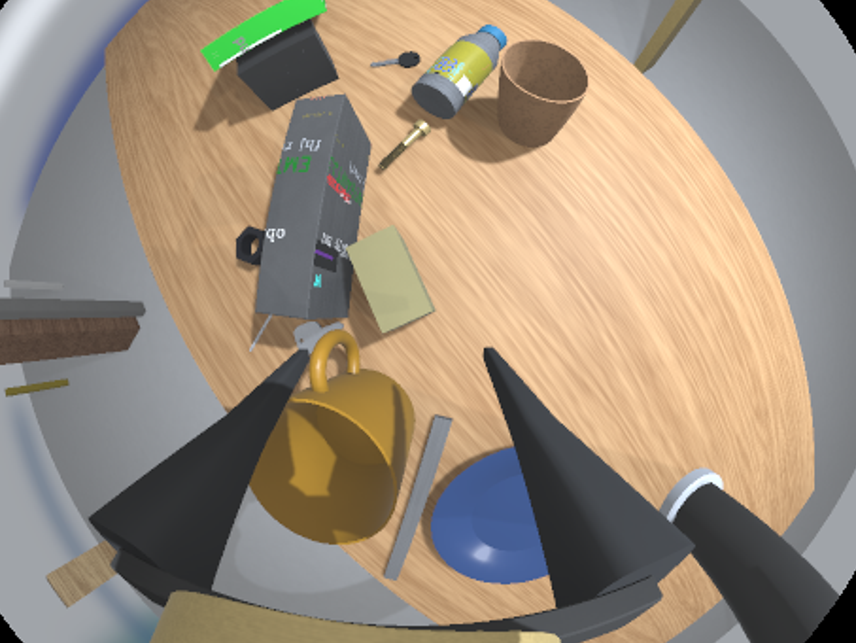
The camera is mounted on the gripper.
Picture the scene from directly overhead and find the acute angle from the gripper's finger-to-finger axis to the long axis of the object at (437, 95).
55 degrees.
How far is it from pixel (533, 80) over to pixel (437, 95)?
8.9cm.
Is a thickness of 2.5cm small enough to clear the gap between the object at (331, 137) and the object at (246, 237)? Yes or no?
Yes.
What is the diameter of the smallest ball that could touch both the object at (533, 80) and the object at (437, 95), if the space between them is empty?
2.1cm.
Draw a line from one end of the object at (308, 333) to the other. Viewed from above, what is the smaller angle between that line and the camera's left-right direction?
19 degrees.
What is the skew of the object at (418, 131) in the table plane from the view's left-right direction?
47 degrees.
